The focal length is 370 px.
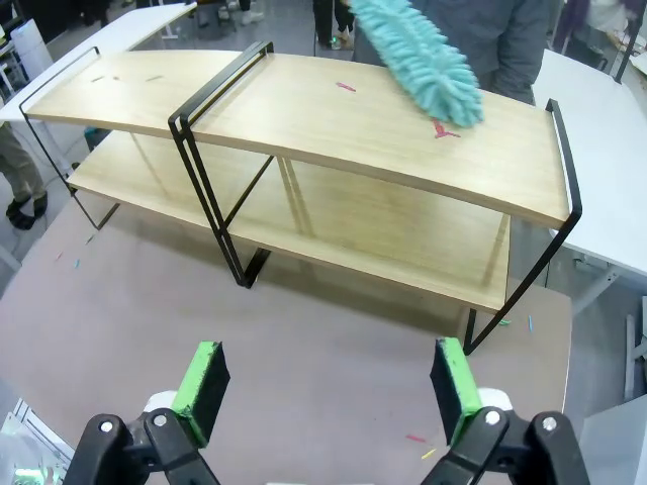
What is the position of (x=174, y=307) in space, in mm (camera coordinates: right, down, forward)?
(-273, 106, 626)

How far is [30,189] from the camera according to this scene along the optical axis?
160.5 centimetres

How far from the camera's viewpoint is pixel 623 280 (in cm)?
133.6

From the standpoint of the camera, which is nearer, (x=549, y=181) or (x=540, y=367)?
(x=549, y=181)

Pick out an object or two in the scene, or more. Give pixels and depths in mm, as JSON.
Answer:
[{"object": "red scrap", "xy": [440, 127], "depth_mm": 354}, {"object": "shelves", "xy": [334, 132], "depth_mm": 352}]

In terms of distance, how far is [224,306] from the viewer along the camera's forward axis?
62.5cm

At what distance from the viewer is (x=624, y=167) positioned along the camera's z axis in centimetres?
79.3

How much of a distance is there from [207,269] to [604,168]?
3.403ft

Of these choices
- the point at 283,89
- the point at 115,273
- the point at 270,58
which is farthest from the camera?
the point at 115,273

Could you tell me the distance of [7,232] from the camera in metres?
1.585

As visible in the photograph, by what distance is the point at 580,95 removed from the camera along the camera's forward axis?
994 mm

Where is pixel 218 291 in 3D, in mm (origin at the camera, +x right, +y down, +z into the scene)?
(-190, 75, 642)

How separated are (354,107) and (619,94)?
1.438 meters

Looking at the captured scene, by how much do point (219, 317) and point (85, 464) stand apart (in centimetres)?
55.9

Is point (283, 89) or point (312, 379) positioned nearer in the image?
point (283, 89)

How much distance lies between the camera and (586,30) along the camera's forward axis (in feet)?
5.737

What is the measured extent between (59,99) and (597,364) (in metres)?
1.853

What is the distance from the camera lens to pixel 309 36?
3394 millimetres
